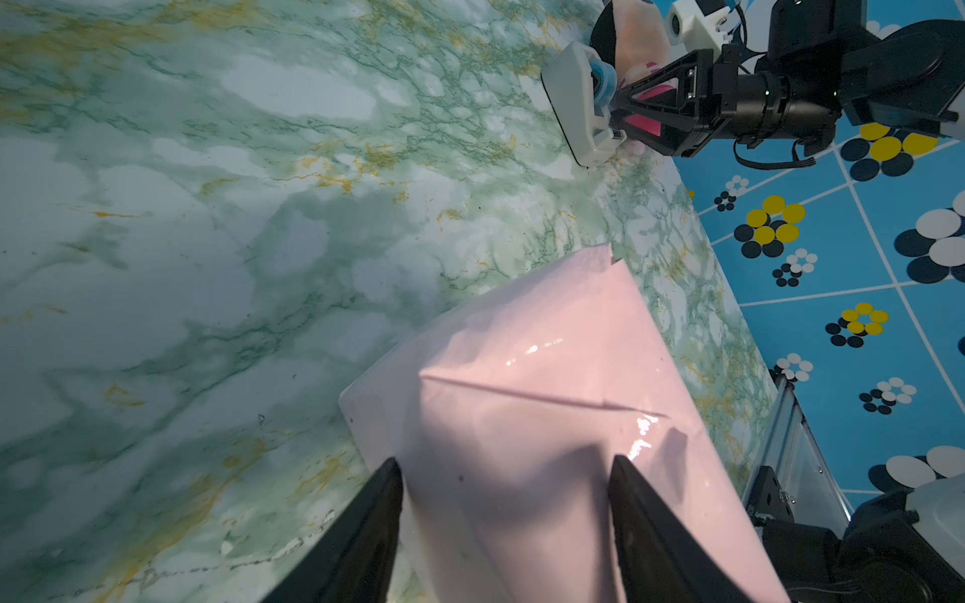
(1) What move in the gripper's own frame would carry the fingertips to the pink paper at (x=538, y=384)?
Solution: 0.010 meters to the right / 0.027 meters up / 0.004 meters forward.
